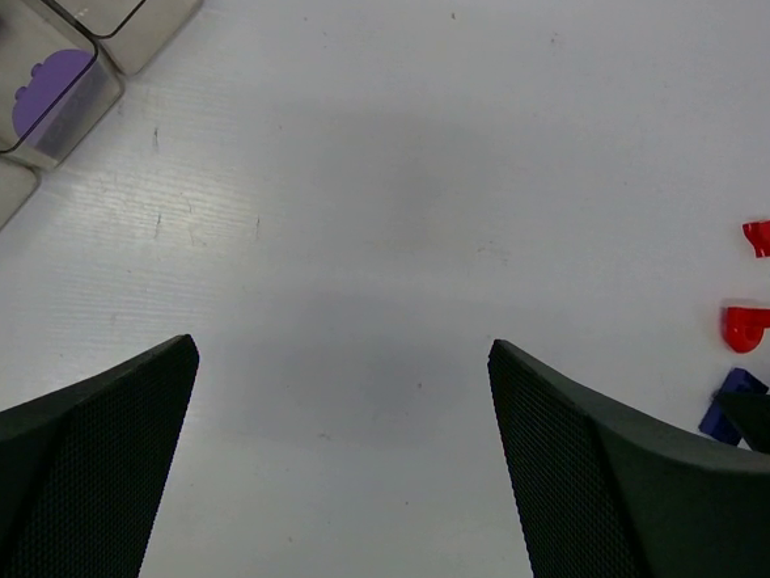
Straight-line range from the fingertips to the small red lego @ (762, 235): 0.438 meters.
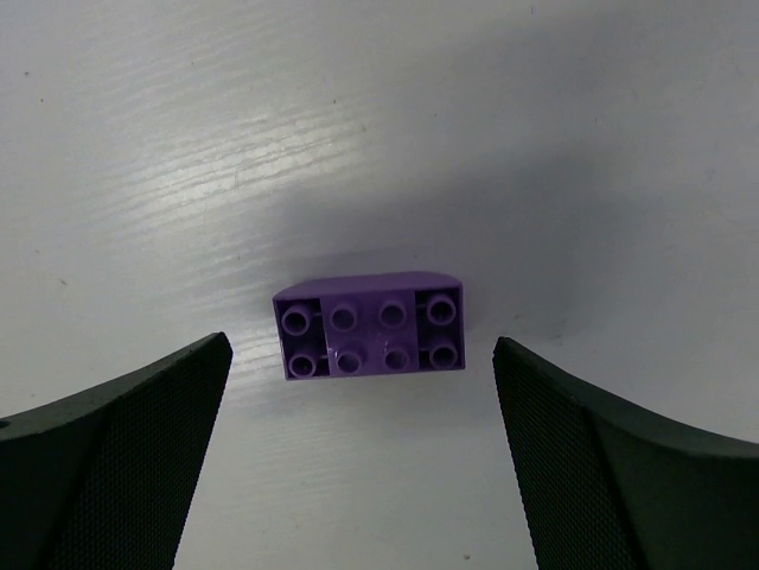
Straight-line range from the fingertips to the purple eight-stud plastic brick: 0.012 meters.
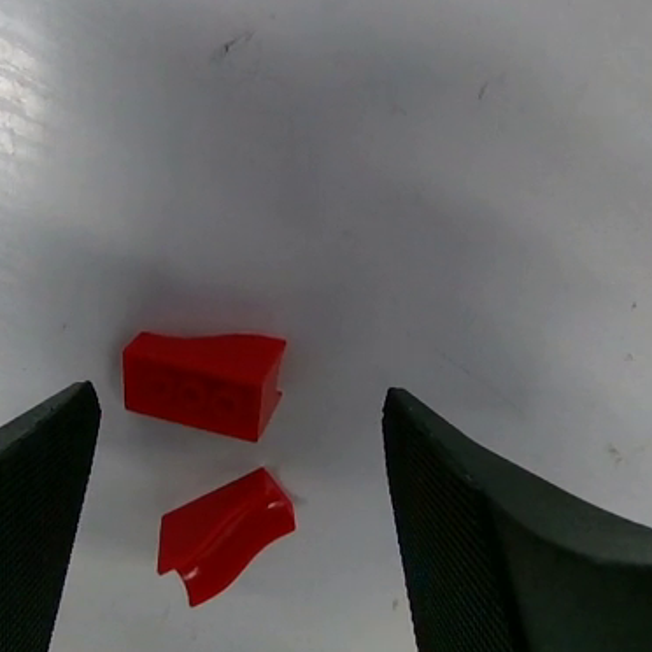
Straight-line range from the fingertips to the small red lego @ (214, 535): 0.041 meters.
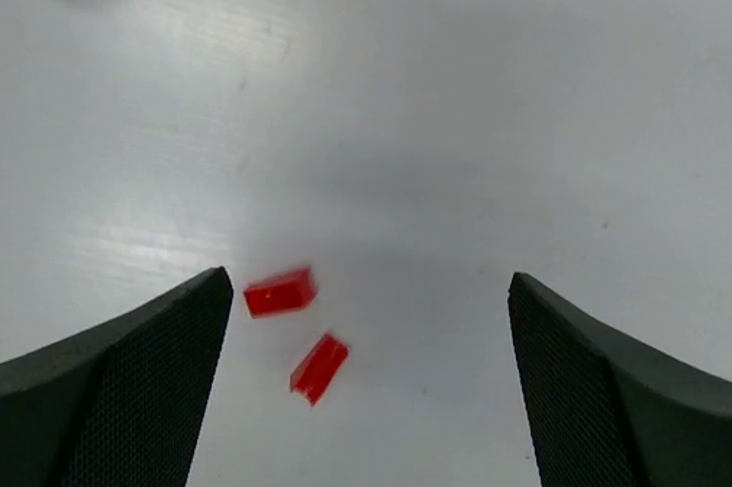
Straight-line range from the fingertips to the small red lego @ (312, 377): 0.173 meters.
